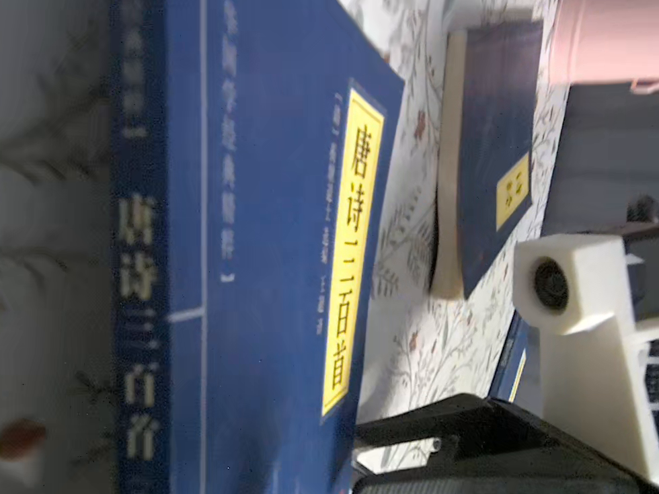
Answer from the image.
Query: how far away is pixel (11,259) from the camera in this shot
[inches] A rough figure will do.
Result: 3 inches
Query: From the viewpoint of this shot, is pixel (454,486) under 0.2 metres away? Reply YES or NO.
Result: YES
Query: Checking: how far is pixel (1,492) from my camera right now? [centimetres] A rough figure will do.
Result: 7 centimetres
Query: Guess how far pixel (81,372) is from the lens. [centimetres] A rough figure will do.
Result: 8 centimetres
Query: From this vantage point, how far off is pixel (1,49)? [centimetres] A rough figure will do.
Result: 6 centimetres
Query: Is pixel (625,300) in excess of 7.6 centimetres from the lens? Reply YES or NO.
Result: YES
